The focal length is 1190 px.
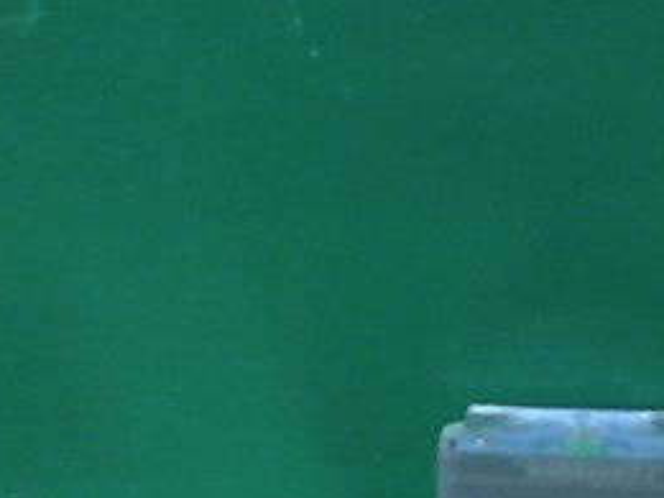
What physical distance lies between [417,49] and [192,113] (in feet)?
0.104

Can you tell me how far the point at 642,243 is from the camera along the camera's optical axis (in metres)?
0.157

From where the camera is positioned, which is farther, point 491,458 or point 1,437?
point 1,437

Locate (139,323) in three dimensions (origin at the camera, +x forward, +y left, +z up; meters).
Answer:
(0.170, 0.026, -0.010)

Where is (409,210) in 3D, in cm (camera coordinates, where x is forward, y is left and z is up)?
(16.2, -1.1, 0.5)

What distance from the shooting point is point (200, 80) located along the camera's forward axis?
0.165 meters

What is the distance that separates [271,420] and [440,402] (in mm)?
24

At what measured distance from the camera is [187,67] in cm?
16.5

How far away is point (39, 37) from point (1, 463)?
0.060 metres

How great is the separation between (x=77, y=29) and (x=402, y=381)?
65mm

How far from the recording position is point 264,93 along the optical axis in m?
0.164

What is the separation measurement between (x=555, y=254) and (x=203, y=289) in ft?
0.160

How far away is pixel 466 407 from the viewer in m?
0.164

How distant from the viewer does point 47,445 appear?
0.572ft

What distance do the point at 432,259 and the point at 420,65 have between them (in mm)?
26

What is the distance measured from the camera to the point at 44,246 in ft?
0.560

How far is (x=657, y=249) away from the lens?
15.7 cm

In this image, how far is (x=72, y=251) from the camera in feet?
0.559

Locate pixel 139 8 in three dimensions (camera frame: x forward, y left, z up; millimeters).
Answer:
(165, 26, 32)
